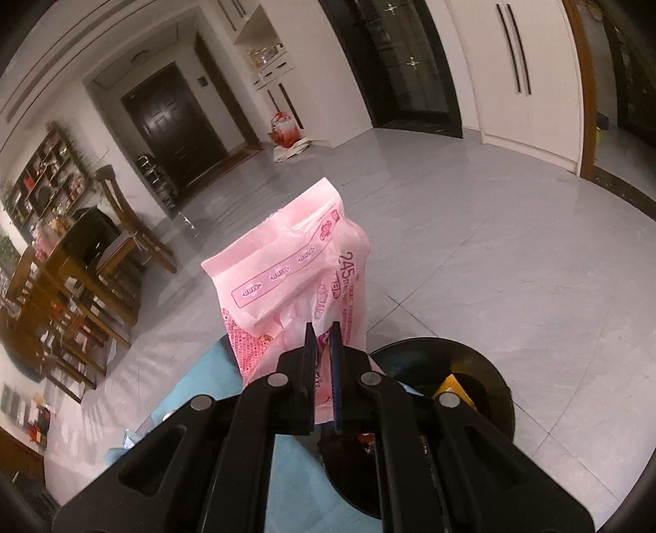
distance camera to the pink wrapper (cm):
11
